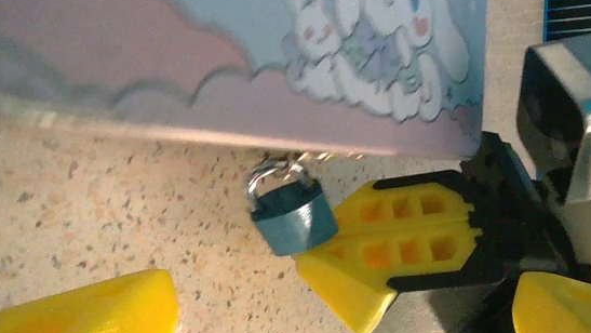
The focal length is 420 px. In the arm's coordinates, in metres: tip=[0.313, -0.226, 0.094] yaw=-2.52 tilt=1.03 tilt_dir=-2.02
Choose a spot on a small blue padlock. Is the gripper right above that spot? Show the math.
Small blue padlock: at (295, 217)
Spot straight below the gripper: (141, 233)
Gap right in the image ≈ 0.022 m
Gap up in the image ≈ 0.007 m
Image right, in the arm's axes = (cos(yaw), sin(yaw)) = (cos(-2.52), sin(-2.52)) = (-0.813, -0.582)
Image up, in the arm's axes = (-sin(yaw), cos(yaw)) = (0.582, -0.813)
Move = gap right · image right + gap up · image up = 0.022 · (-0.813, -0.582) + 0.007 · (0.582, -0.813) = (-0.014, -0.018) m
New position = tip + move = (0.313, -0.226) + (-0.014, -0.018) = (0.299, -0.244) m
Distance to move = √((-0.014)² + (-0.018)²) = 0.023 m
Lined up (within 0.02 m)? 0.023 ≥ 0.02, so no
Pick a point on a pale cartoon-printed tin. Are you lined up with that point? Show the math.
Pale cartoon-printed tin: at (241, 10)
Spot straight below the gripper: (141, 233)
Gap right in the image ≈ -0.022 m, after correcting for the viewing angle (in raw pixels, the point is right of the landing spot)
Gap up in the image ≈ 0.058 m
Image right, in the arm's axes = (cos(yaw), sin(yaw)) = (cos(-2.52), sin(-2.52)) = (-0.813, -0.582)
Image up, in the arm's axes = (-sin(yaw), cos(yaw)) = (0.582, -0.813)
Move = gap right · image right + gap up · image up = -0.022 · (-0.813, -0.582) + 0.058 · (0.582, -0.813) = (0.052, -0.034) m
New position = tip + move = (0.313, -0.226) + (0.052, -0.034) = (0.365, -0.260) m
Distance to move = √(0.052² + (-0.034)²) = 0.062 m
Lined up (within 0.02 m)? 0.062 ≥ 0.02, so no
